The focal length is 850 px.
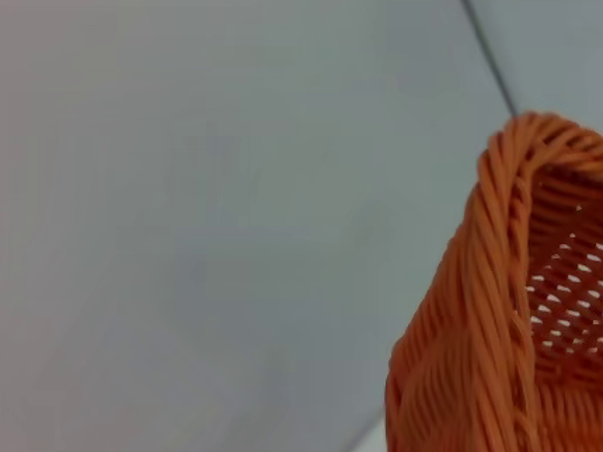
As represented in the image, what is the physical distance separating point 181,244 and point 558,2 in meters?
0.242

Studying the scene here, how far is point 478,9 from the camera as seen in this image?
1.397 feet

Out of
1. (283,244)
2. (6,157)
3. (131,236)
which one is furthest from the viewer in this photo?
(283,244)

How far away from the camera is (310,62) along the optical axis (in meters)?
0.383

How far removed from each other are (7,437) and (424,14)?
0.266m

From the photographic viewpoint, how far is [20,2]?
0.982 feet

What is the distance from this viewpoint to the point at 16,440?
36.3 centimetres

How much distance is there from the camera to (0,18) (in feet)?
0.977

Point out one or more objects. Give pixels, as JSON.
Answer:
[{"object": "orange basket", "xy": [549, 358]}]

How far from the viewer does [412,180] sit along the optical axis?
45.3cm

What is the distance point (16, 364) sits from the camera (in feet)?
1.145

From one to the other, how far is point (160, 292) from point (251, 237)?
5.1cm

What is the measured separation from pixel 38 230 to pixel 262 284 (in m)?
0.122

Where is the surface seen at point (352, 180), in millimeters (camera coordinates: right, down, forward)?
(26, -23, 429)

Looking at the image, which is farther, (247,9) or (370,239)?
(370,239)

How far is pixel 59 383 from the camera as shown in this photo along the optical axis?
367 mm

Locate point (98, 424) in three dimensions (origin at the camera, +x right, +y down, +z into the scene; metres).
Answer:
(-0.091, 0.090, 0.388)

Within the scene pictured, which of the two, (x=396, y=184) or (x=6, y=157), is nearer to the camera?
(x=6, y=157)
